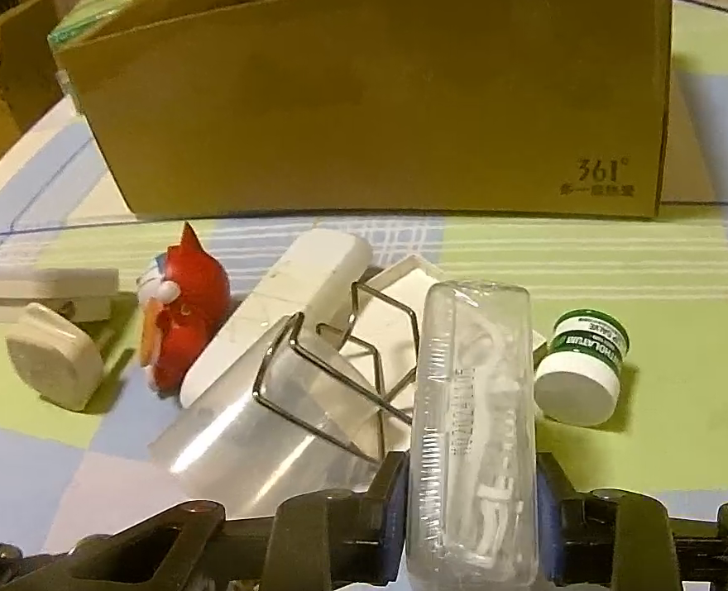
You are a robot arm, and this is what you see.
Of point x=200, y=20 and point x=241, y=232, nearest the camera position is point x=200, y=20.
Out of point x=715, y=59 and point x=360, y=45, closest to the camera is point x=360, y=45.
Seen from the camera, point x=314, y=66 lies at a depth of 28.2 centimetres.
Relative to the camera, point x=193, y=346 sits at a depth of 26.2 centimetres.
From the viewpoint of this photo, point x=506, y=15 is 23.6 centimetres away.
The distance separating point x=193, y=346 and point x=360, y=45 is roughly 15.3 centimetres.
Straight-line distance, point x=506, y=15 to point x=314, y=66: 9.4 centimetres.
